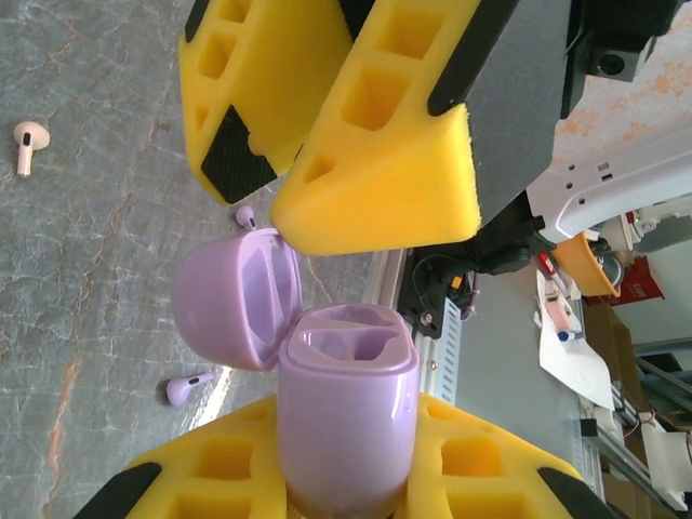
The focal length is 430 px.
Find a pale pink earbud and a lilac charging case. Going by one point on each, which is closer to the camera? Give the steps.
Pale pink earbud: pixel (27, 142), depth ≈ 23.3 cm
Lilac charging case: pixel (346, 401), depth ≈ 5.2 cm
Depths: 5.2 < 23.3
Closer to the camera: lilac charging case
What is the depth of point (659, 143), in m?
0.340
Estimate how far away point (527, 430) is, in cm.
58.4
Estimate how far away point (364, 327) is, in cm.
7.5
